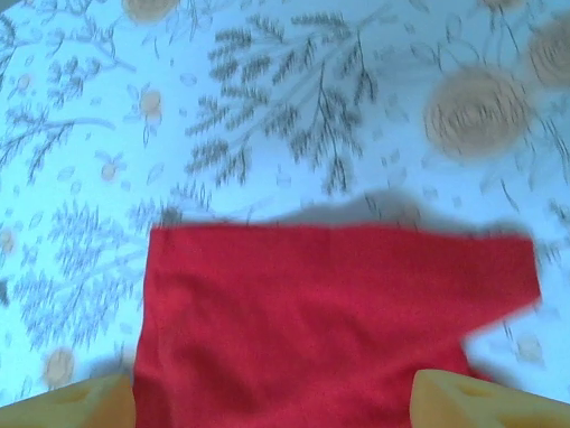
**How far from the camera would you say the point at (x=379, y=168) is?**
7.5 in.

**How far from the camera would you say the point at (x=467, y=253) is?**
6.8 in.

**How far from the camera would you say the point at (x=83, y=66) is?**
9.7 in.

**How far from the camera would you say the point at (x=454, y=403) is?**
2.9 in.

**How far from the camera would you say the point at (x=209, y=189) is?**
8.3 in.

